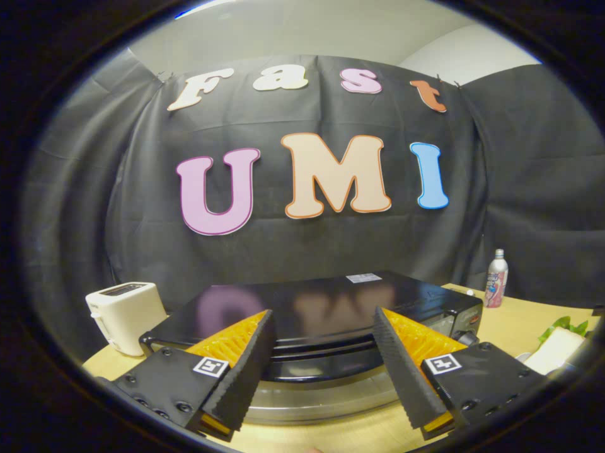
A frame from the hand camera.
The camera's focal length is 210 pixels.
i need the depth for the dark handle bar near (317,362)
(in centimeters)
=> Estimated at 11.9 centimeters.
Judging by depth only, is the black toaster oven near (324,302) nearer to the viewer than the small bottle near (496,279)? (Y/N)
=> Y.
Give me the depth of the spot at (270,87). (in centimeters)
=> Close to 64.6 centimeters.
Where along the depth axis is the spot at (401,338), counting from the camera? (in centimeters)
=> The camera is 9.0 centimeters from the spot at (401,338).
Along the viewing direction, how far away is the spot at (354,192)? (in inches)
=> Approximately 24.8 inches.
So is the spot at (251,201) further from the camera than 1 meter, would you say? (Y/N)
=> N.
